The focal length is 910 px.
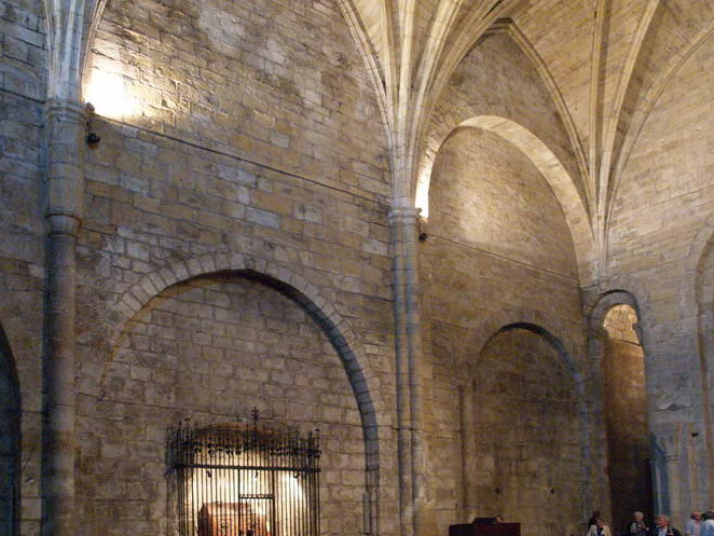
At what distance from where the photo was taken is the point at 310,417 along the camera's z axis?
502 inches

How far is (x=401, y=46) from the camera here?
14.6 m

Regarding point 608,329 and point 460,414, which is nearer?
point 460,414

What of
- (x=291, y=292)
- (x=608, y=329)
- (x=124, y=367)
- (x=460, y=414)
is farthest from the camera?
(x=608, y=329)

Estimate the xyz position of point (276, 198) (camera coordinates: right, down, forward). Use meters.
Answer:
(-1.13, -0.97, 12.79)

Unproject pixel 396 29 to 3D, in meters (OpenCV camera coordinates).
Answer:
(0.62, -3.79, 14.56)

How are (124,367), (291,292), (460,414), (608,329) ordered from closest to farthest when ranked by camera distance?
1. (124,367)
2. (291,292)
3. (460,414)
4. (608,329)

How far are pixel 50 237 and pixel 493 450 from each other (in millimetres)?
8940

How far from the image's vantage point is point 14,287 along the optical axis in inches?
382

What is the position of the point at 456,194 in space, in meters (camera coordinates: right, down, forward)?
(1.78, -1.31, 16.33)

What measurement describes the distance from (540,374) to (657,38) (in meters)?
6.77

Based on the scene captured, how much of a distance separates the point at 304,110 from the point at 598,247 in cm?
762

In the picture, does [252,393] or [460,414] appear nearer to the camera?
[252,393]

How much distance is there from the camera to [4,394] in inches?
377

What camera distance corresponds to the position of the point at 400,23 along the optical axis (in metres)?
14.5

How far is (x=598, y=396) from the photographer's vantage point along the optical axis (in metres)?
17.9

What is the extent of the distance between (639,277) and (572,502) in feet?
14.6

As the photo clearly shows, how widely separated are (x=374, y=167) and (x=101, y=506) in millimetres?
6889

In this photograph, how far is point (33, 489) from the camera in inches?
366

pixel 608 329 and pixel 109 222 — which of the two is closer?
pixel 109 222

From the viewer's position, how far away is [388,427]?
1345 centimetres

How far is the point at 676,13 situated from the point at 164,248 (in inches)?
441

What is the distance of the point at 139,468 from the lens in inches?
417
